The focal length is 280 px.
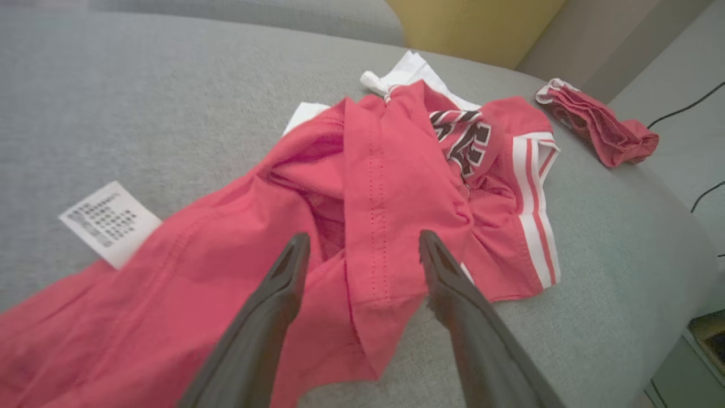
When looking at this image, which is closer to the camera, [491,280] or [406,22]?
[491,280]

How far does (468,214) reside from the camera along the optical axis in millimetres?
121

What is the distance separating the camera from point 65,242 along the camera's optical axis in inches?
4.61

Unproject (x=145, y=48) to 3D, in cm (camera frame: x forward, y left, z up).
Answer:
(21.2, 17.3, 13.4)

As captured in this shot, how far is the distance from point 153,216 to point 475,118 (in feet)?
0.61

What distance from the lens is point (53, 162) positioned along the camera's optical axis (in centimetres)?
13.5

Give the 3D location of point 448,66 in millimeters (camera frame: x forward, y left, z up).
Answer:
(392, -124, 215)

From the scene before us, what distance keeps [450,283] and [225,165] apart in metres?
0.15

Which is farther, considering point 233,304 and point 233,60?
point 233,60

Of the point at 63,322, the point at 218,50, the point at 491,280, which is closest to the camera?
the point at 63,322

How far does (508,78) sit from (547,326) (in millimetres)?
436

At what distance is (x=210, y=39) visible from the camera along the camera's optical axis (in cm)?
24.7

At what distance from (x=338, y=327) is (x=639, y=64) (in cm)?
100.1

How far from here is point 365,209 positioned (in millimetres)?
121

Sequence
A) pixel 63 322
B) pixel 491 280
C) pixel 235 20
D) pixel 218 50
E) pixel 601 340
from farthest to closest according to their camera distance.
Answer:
pixel 235 20 > pixel 218 50 > pixel 601 340 > pixel 491 280 > pixel 63 322

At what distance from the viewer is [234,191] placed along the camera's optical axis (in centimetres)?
14.5

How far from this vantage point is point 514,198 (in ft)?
0.68

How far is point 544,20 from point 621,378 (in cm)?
75.3

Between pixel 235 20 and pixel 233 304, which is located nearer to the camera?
pixel 233 304

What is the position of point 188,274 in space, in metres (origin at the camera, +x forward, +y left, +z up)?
(0.119, 0.076, -0.025)

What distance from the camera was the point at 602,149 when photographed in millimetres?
361

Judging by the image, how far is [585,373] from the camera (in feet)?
0.61

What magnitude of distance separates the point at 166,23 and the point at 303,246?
29.5 cm
